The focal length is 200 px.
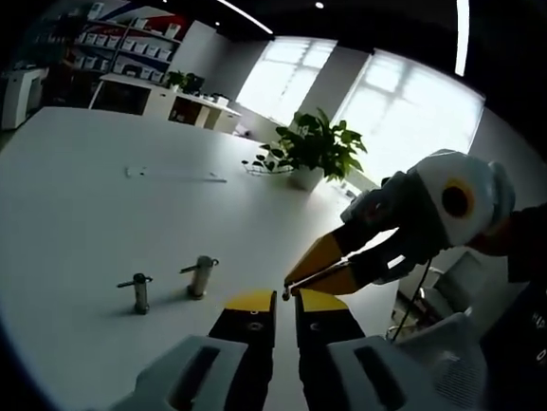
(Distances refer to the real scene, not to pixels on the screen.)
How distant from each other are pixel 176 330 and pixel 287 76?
4.021 meters

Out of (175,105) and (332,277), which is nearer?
(332,277)

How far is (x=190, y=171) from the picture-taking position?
0.528m

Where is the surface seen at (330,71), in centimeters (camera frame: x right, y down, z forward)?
(86.7, -207.9, 252.6)

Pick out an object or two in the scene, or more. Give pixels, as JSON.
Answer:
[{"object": "table", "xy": [80, 189]}]

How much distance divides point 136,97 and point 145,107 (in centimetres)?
176.4

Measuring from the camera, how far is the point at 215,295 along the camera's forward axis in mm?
249

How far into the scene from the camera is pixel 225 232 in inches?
15.06

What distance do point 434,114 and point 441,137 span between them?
320mm

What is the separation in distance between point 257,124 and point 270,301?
12.770 feet

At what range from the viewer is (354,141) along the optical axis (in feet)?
2.576

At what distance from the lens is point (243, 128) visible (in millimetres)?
3858

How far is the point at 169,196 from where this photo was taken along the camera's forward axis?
38.3 cm

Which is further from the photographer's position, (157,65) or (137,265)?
(157,65)

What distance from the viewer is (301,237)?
0.510 metres

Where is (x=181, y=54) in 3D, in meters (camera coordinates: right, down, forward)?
(-2.357, -3.738, 3.566)

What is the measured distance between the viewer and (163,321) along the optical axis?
0.177 m

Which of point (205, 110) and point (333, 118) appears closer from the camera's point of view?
point (333, 118)
